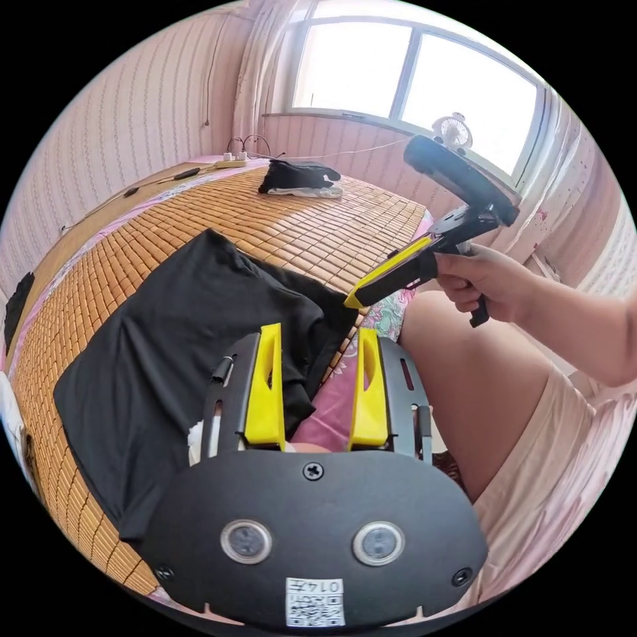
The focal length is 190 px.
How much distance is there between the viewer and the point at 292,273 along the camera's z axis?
370mm

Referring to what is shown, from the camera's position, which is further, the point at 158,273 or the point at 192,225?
the point at 192,225

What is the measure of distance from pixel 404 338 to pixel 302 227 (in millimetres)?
418

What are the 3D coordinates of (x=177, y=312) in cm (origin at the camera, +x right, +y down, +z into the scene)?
(-25.2, -1.9, 27.1)

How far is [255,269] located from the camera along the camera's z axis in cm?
35.4

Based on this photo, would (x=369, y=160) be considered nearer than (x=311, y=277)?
No

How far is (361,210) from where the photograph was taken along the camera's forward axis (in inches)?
26.27

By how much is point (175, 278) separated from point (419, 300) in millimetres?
522

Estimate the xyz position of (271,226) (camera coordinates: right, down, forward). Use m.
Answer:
(-0.147, -0.285, 0.497)

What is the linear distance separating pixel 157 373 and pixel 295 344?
225 mm

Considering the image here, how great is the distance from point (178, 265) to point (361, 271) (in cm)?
42.0

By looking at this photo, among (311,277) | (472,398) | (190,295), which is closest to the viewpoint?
(472,398)

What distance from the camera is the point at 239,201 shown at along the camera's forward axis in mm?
599

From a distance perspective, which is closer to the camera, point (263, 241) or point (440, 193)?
point (263, 241)

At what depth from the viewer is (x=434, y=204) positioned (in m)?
1.258

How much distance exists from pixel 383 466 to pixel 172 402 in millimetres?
282

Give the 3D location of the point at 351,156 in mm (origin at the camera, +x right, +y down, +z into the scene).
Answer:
(290, -1594, 1340)

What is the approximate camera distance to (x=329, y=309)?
1.091ft

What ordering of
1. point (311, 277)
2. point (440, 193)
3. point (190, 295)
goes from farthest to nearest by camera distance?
point (440, 193) → point (311, 277) → point (190, 295)

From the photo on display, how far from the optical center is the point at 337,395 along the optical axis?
27.8cm

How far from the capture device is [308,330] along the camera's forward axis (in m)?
0.288

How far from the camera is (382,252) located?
1.647ft

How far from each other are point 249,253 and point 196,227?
0.263 m
